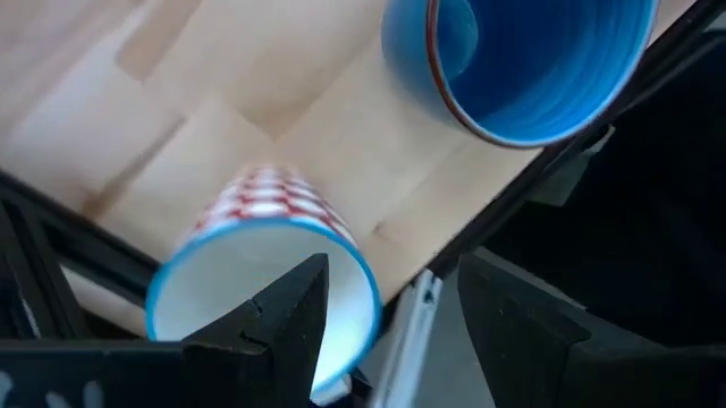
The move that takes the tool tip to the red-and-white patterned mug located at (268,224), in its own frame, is 4.3 centimetres left, 0.8 centimetres up and 1.7 centimetres forward.
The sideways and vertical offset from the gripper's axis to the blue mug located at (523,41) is 6.9 centimetres right and 7.1 centimetres up.
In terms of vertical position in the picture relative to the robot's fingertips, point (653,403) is further down.
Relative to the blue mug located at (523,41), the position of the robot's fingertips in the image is lower.
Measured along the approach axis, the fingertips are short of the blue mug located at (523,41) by 10.6 centimetres.
